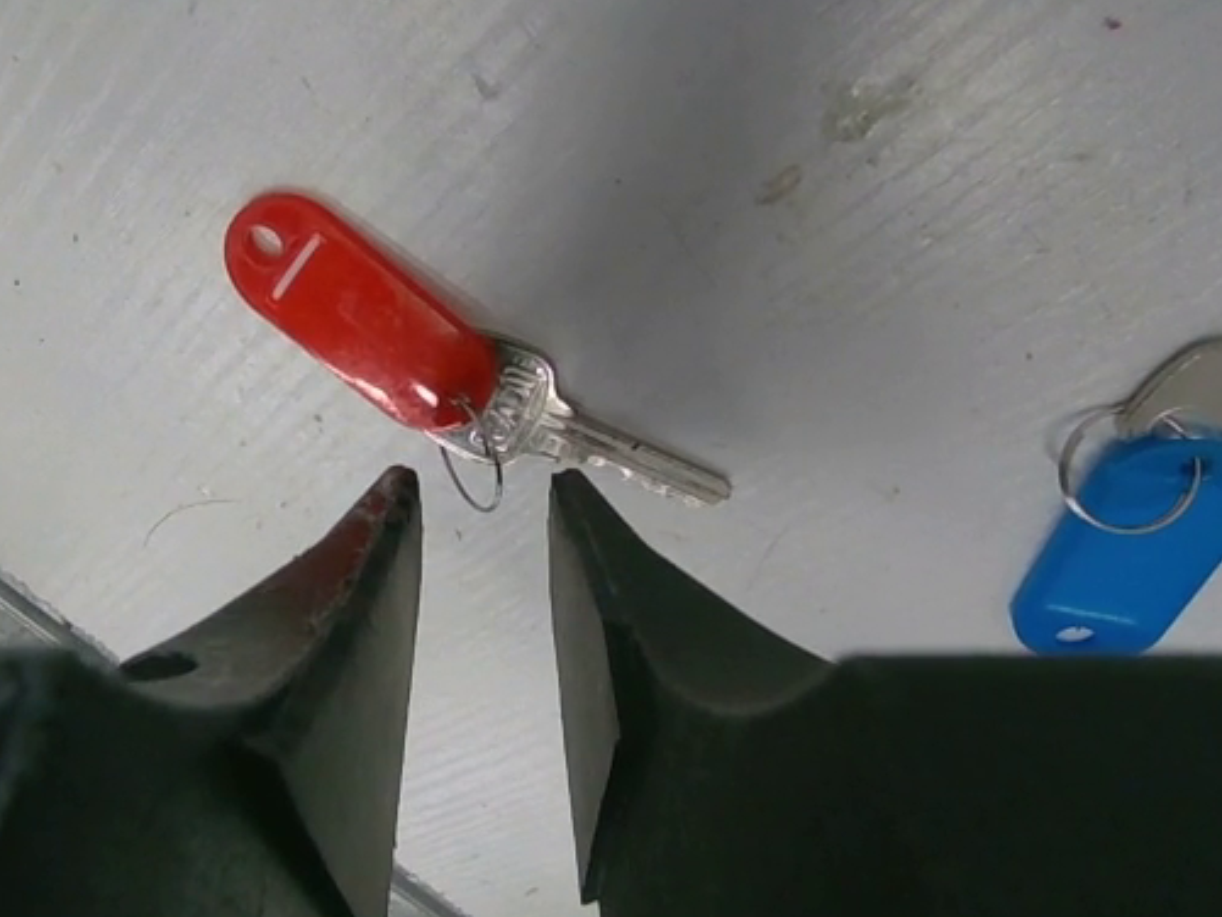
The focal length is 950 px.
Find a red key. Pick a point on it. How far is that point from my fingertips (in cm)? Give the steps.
Where the fingertips would meet: pixel (484, 488), depth ≈ 14.9 cm
Red key: pixel (308, 271), depth ≈ 14.9 cm
Forward = object depth - fingertip depth = 14.9 - 14.9 = 0.0 cm
Right of the fingertips ≈ -2.8 cm
Down from the fingertips ≈ -3.4 cm
Total distance = sqrt(forward^2 + right^2 + down^2) = sqrt(0.0^2 + (-2.8)^2 + (-3.4)^2) = 4.4 cm
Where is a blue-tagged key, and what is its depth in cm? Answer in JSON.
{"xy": [1101, 593], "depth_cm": 14.6}
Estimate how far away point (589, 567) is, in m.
0.10
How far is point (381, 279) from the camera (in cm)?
14.7
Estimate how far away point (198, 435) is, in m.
0.18
